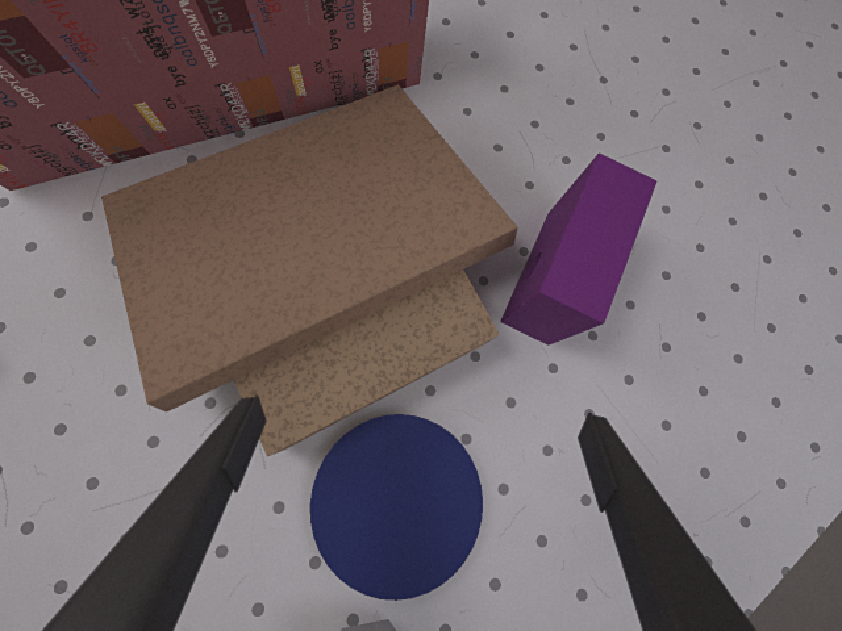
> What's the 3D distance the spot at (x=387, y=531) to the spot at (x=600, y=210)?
18.4 cm
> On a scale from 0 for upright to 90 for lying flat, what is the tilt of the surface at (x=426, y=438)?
90 degrees
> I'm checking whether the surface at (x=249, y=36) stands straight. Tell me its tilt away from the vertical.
0 degrees
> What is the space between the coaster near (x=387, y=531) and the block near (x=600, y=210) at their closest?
6.8 cm
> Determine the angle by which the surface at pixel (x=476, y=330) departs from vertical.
90 degrees
